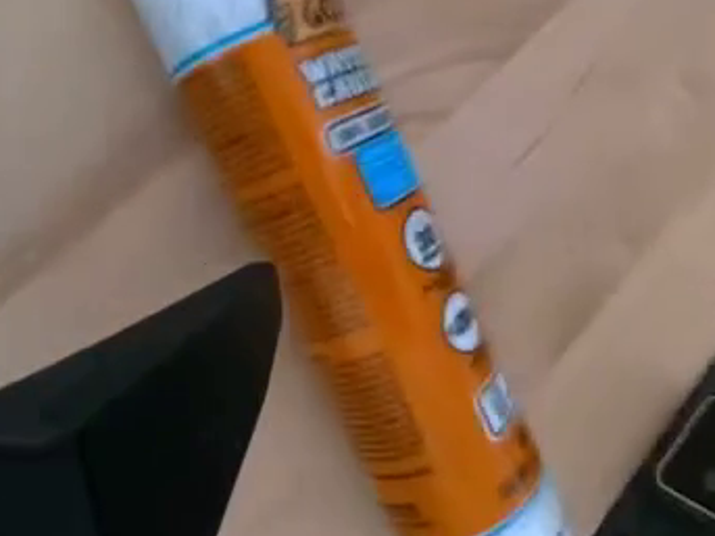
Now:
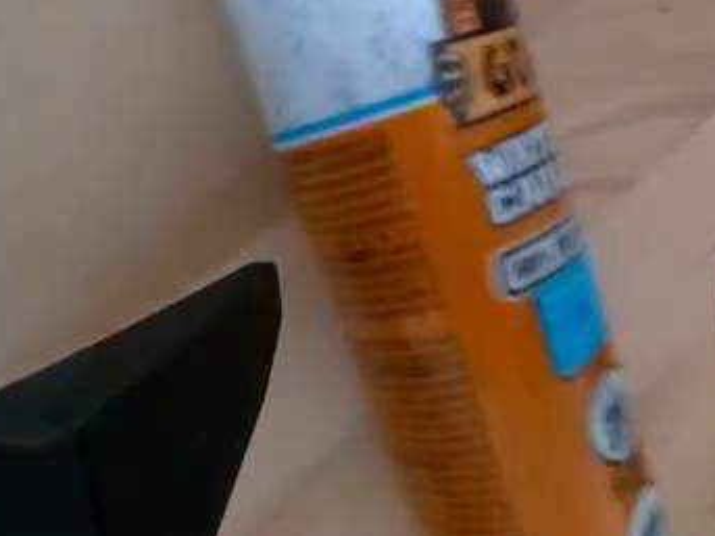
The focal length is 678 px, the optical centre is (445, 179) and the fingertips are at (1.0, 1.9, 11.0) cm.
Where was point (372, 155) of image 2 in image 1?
[233, 70]
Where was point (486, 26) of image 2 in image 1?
out of view
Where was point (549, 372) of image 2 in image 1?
[370, 207]
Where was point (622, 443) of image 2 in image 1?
[434, 257]
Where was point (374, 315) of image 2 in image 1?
[249, 180]
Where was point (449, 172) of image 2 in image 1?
[285, 75]
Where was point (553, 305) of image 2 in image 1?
[369, 161]
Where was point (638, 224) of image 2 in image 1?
[458, 138]
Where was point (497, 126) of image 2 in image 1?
[316, 45]
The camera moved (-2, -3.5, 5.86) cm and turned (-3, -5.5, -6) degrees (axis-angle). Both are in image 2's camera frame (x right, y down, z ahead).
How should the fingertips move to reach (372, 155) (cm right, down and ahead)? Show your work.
Same point in image 1: (233, 70)
Lens distortion: small
Corrected for the turn = (233, 70) rotated by (3, 5.5, 6) degrees = (315, 18)
Disparity in y = 18 − 155 = -137 px
Pixels from centre = 18 − 179 = -161 px
Depth = (focal length × move down − pixels from centre × move ahead) / disparity = (678 × (-3.5) − (-161) × 5.86) / (-137) = (-2373 − (-943.46)) / (-137) = -1429.54 / (-137) = 10.4 cm
Right of the camera = (x − centre x) × depth / focal length = (372 − 445) × 10.4 / 678 = -1.1 cm
Down from the camera = (y − centre y) × depth / focal length = (155 − 179) × 10.4 / 678 = -0.4 cm
Offset = (right, down, depth) − fingertips = (-1.1, -0.4, 10.4) − (1.0, 1.9, 11.0) = (-2.1, -2.3, -0.6) cm
If I closed now, would that point be between the fingertips? no
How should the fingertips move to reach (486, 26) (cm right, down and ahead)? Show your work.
Same point in image 1: out of view, so can't triangulate
Depth by eye ≈ 10.6 cm
Right of the camera = (x − centre x) × depth / focal length = (486 − 445) × 10.6 / 678 = 0.6 cm
Down from the camera = (y − centre y) × depth / focal length = (26 − 179) × 10.6 / 678 = -2.4 cm
Offset = (right, down, depth) − fingertips = (0.6, -2.4, 10.6) − (1.0, 1.9, 11.0) = (-0.4, -4.3, -0.4) cm
If I closed now, would that point be between the fingertips? no
